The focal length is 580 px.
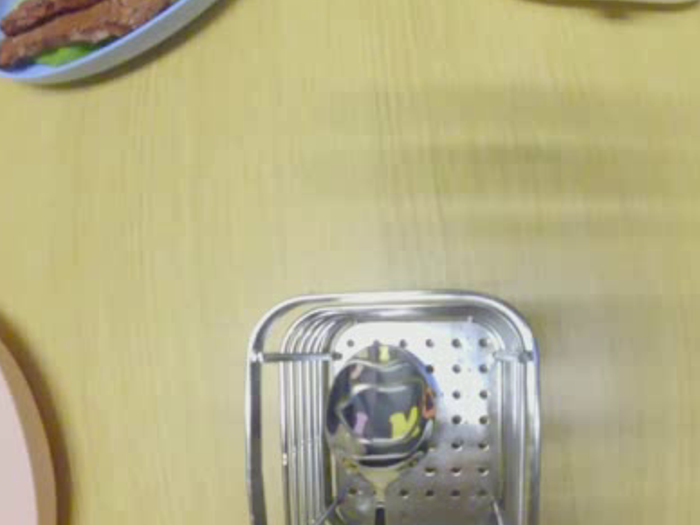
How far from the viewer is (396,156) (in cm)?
26.5

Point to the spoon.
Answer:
[381, 423]

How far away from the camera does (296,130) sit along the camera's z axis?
276 millimetres

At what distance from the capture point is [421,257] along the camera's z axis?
0.252 meters

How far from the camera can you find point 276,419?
0.809ft

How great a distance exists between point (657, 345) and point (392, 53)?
20.4 centimetres

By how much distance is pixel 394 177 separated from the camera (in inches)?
10.35

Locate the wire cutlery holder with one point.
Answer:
(276, 460)

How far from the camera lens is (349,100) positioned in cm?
27.5

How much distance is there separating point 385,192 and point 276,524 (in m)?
0.178

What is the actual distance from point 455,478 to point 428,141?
172mm

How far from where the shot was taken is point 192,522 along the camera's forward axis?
0.790ft

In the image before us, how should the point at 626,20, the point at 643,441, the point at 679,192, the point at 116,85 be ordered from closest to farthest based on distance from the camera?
the point at 643,441 → the point at 679,192 → the point at 626,20 → the point at 116,85

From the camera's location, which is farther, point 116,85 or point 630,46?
point 116,85

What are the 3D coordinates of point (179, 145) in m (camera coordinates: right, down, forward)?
(-0.087, -0.072, 0.286)

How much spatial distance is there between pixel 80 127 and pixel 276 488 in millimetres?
249

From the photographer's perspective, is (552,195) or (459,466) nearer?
(459,466)

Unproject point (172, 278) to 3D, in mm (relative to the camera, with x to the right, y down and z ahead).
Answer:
(-85, 7, 270)

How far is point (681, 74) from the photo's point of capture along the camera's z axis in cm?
25.3
